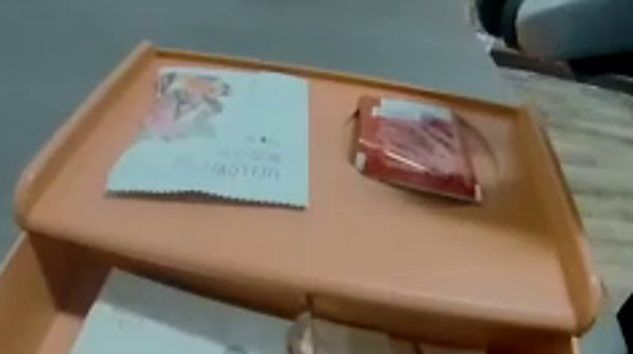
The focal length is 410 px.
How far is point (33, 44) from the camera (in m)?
0.395
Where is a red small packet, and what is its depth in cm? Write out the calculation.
Position in the image: (417, 148)
Edge pixels: (358, 132), (471, 158)
Size in pixels = √((471 − 358)² + (158 − 132)²) = 116 px
True size ≈ 5.7 cm
Distance from the camera = focal length × true size / size in pixels = 410 × 5.7 / 116 = 20.1 cm
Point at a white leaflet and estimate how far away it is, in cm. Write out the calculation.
Position in the image: (210, 140)
Edge pixels: (138, 129), (310, 141)
Size in pixels = √((310 − 138)² + (141 − 129)²) = 172 px
True size ≈ 7.9 cm
Distance from the camera = focal length × true size / size in pixels = 410 × 7.9 / 172 = 18.8 cm
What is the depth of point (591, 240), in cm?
115.5
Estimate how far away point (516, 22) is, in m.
0.124
